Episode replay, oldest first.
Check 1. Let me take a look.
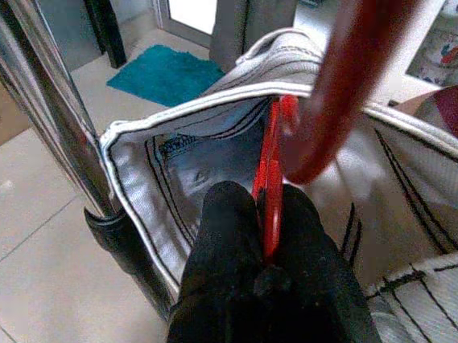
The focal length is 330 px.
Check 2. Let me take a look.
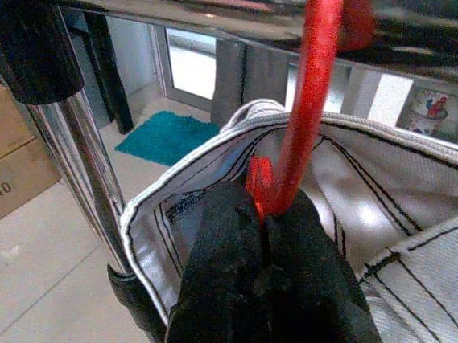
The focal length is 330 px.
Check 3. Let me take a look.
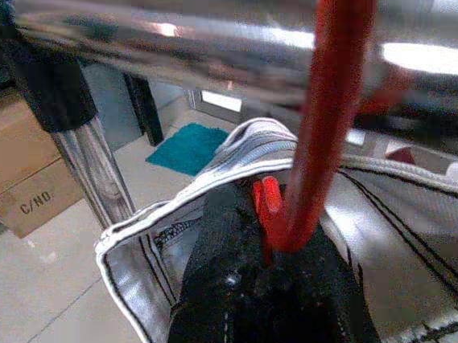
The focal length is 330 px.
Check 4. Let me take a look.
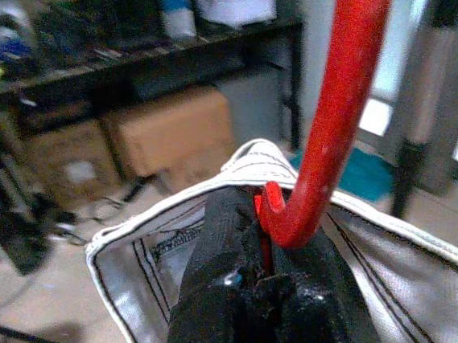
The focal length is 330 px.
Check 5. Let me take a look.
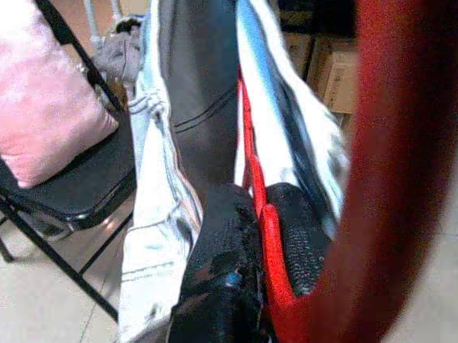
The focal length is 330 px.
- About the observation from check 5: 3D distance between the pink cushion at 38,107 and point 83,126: 10 centimeters
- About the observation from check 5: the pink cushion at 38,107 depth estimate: 70 centimeters
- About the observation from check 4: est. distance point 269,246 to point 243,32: 121 centimeters
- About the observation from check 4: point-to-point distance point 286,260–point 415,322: 6 centimeters
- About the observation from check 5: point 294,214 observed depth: 7 centimeters
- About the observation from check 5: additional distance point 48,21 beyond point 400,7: 75 centimeters
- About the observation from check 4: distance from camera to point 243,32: 117 centimeters
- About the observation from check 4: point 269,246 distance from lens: 7 centimeters
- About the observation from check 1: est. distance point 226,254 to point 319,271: 2 centimeters
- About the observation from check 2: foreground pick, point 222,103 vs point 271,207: point 271,207
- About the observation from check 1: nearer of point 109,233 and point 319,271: point 319,271
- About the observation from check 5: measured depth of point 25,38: 69 centimeters
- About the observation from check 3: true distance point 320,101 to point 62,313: 111 centimeters
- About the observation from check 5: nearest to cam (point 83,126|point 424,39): point 424,39
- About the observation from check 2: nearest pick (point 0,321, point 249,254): point 249,254
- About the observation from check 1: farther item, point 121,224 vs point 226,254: point 121,224
